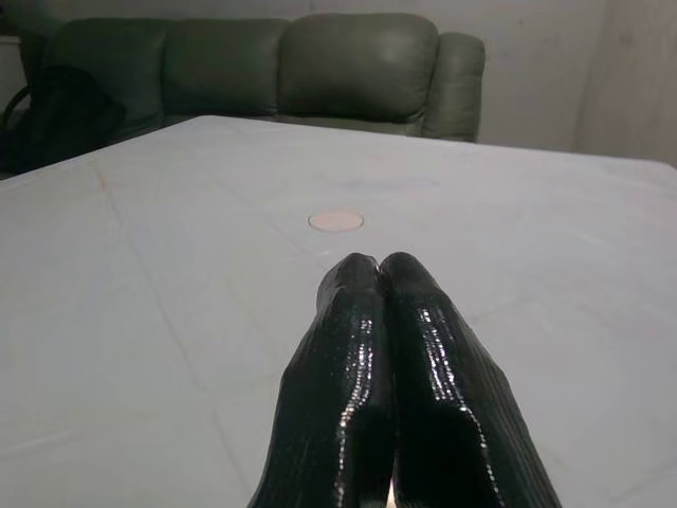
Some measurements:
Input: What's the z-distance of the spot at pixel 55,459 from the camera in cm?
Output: Around 17.2cm
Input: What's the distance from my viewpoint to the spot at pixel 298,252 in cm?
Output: Around 33.5cm
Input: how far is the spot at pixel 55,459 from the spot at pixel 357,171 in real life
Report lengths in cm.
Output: Around 43.0cm
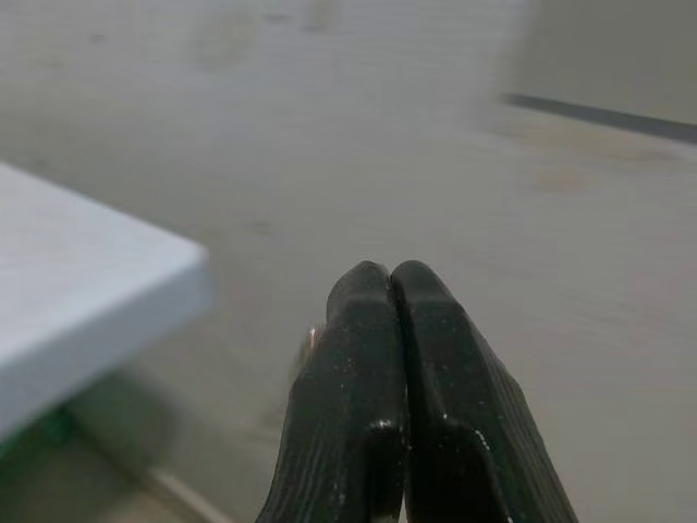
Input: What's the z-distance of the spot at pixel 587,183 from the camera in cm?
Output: Around 28.6cm
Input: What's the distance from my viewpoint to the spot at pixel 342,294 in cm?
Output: Around 8.0cm
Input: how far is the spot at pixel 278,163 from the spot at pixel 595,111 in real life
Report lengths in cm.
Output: Around 26.5cm
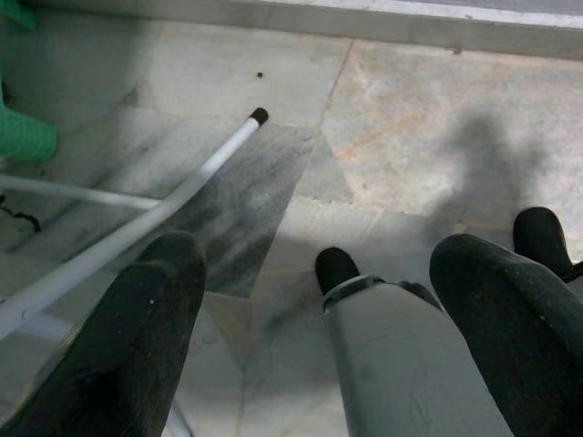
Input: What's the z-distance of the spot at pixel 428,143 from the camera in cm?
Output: Around 63.1cm
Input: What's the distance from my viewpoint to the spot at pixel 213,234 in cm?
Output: Around 66.3cm
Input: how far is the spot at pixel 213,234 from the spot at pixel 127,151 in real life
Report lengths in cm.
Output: Around 23.6cm
